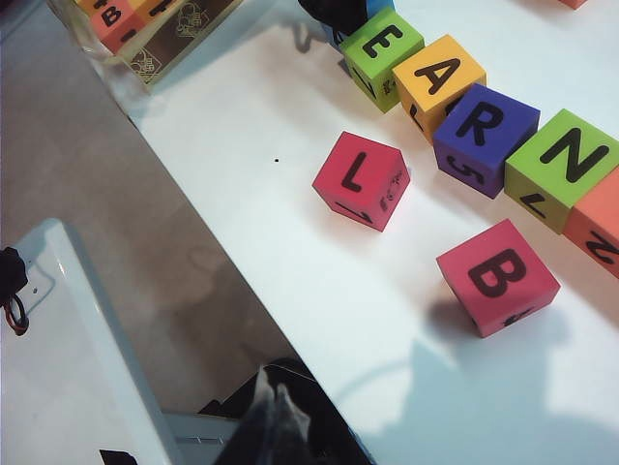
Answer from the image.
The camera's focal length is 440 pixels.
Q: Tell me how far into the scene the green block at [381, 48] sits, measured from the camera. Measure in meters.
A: 0.354 meters.
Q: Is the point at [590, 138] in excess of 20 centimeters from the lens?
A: Yes.
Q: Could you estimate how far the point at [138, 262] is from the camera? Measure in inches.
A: 57.4 inches.
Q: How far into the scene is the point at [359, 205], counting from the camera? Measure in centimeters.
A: 31.6 centimeters.
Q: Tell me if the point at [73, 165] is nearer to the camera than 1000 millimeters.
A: No.
